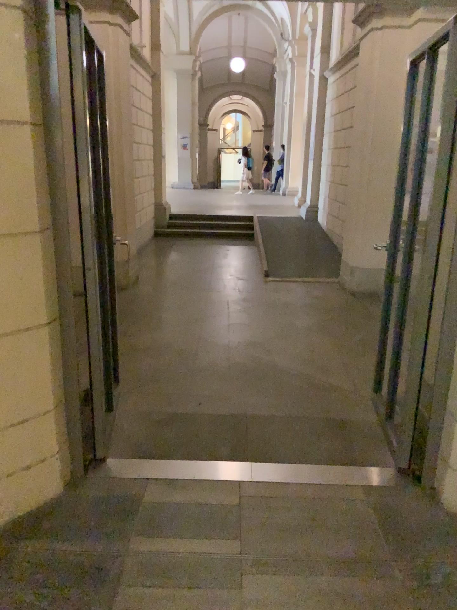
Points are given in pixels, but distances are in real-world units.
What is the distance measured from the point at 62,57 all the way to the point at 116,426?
1.93 m

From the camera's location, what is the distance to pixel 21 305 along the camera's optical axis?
2.06 metres

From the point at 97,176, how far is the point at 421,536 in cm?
209

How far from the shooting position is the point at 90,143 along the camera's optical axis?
220 cm

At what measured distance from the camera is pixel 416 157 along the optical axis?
2615 mm

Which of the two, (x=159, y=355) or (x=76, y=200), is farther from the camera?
(x=159, y=355)

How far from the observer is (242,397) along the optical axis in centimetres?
334

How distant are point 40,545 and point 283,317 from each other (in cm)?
329

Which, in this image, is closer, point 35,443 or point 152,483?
point 35,443

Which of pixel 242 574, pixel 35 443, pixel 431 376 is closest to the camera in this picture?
pixel 242 574

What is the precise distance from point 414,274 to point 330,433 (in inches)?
42.1

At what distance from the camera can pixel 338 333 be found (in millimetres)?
4566

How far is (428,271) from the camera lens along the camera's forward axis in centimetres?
233

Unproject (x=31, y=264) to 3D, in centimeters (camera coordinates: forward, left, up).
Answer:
(206, 80, 14)

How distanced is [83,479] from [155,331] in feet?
7.03

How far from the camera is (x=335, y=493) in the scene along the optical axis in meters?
2.40

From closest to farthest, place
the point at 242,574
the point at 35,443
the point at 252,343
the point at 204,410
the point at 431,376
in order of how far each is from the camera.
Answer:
the point at 242,574 → the point at 35,443 → the point at 431,376 → the point at 204,410 → the point at 252,343

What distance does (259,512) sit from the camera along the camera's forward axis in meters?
2.26

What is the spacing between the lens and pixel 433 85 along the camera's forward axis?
8.08 ft

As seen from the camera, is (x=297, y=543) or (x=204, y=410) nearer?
(x=297, y=543)

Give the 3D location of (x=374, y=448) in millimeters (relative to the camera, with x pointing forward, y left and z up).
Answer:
(2764, -799, -817)

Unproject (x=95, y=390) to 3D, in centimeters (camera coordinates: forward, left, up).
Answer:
(252, 66, -46)

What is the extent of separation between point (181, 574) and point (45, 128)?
6.04ft
